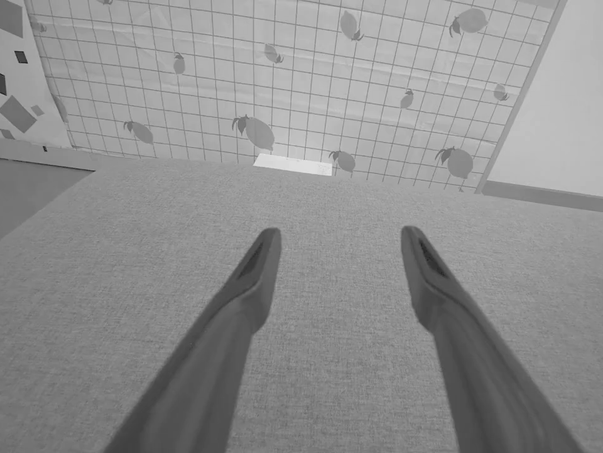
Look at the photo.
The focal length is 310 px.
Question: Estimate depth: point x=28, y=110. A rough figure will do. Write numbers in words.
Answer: Nine hundred sixteen millimetres.

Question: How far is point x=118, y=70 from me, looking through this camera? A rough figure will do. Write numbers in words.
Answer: Eight hundred twenty-two millimetres.

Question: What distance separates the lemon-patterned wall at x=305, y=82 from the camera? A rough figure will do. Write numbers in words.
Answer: Seven hundred eighty-seven millimetres.

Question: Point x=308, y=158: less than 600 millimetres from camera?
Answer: No.

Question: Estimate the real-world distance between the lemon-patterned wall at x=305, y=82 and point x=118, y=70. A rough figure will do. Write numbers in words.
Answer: Four hundred ninety-one millimetres.

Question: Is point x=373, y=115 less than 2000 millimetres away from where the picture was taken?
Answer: Yes.

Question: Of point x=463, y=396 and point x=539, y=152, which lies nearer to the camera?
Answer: Point x=463, y=396.

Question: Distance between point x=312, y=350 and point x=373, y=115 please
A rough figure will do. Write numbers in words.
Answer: Seven hundred forty-seven millimetres.

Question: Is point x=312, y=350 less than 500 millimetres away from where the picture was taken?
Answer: Yes.

